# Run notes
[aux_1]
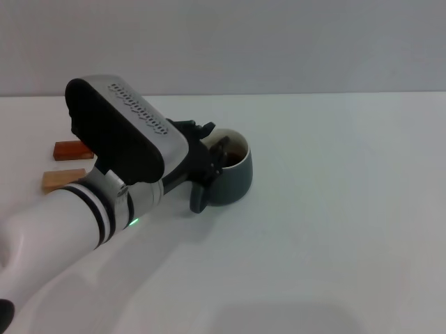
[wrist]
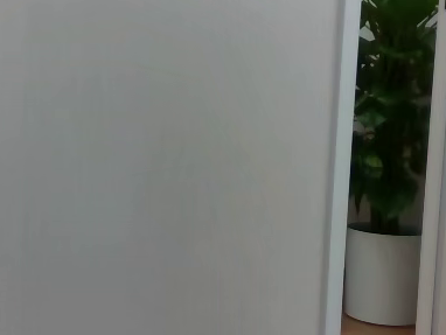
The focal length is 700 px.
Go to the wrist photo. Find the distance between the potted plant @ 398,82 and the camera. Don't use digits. Two hundred fifty-nine centimetres.
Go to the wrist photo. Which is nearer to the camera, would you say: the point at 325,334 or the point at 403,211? The point at 325,334.
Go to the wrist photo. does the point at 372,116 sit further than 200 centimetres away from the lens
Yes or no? Yes.
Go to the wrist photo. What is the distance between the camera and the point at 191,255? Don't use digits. Seventy-seven centimetres.
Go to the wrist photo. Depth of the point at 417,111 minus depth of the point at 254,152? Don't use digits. One hundred seventy-five centimetres.
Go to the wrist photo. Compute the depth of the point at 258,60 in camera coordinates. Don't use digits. Eighty-three centimetres.
